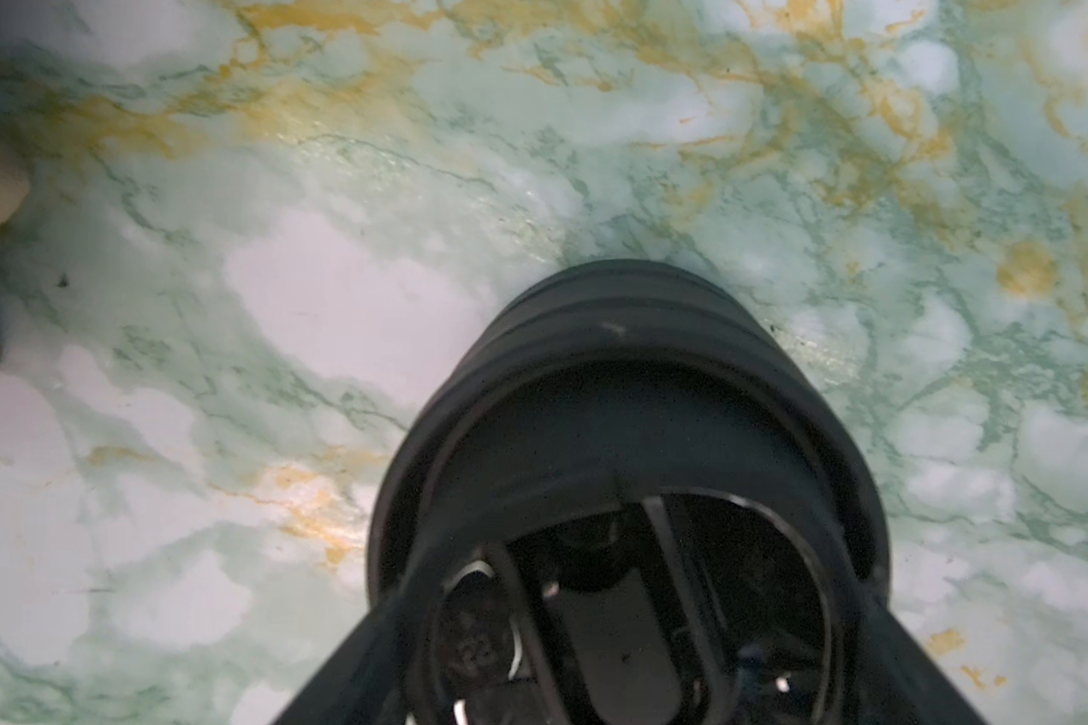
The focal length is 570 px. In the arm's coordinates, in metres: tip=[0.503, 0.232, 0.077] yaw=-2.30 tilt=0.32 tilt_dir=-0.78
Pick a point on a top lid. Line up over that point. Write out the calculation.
Top lid: pixel (639, 677)
Going straight down, the gripper lands at: (610, 611)
Error right in the image ~ 0.004 m
Error up in the image ~ 0.001 m
Image right, in the arm's axes = (cos(yaw), sin(yaw)) = (cos(-2.30), sin(-2.30)) = (-0.666, -0.746)
Image up, in the arm's axes = (-sin(yaw), cos(yaw)) = (0.746, -0.666)
Move = error right * image right + error up * image up = 0.004 * (-0.666, -0.746) + 0.001 * (0.746, -0.666) = (-0.002, -0.004) m
Target = tip + move = (0.503, 0.232) + (-0.002, -0.004) = (0.501, 0.228) m
Distance to move = sqrt((-0.002)**2 + (-0.004)**2) = 0.004 m
Lined up to begin with (within 0.02 m)? 0.004 < 0.02, so yes
